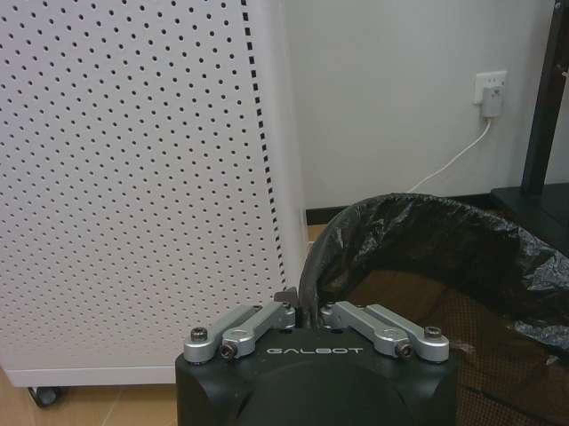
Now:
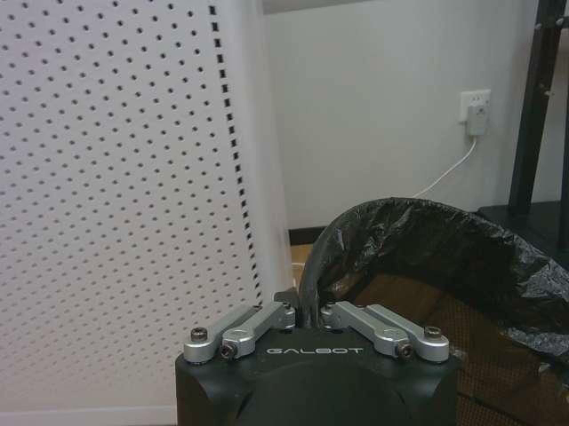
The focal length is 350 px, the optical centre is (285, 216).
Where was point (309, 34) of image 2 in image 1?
[324, 18]
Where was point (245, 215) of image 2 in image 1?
[271, 201]
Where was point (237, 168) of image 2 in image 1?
[264, 157]
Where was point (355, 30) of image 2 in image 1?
[370, 13]
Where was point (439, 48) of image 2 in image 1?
[455, 29]
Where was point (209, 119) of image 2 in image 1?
[238, 112]
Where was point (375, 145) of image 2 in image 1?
[389, 128]
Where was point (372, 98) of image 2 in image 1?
[387, 82]
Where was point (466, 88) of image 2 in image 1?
[481, 69]
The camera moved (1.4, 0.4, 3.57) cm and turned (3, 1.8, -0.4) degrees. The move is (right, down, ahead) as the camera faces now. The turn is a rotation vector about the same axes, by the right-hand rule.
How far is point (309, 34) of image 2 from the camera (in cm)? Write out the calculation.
In image 1: (324, 18)
Lens distortion: small
With the camera's turn undone = (324, 18) rotated by (-3, -1.8, 0.4) degrees = (313, 42)
Disparity in y = 42 - 34 = 8 px, too small to triangulate
Estimated depth ~ 91.0 cm
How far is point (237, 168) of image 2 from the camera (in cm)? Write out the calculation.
In image 1: (264, 157)
Lens distortion: small
With the camera's turn undone = (264, 157) rotated by (-3, -1.8, 0.4) degrees = (253, 175)
Disparity in x = 253 - 237 = 16 px
Pixels from centre = 253 - 285 = -32 px
Depth = (focal length * move right - pixels from centre * move ahead) / disparity = (350 * 1.4 - (-32) * 3.57) / 16 = (490 - (-114.24)) / 16 = 604.24 / 16 = 37.8 cm
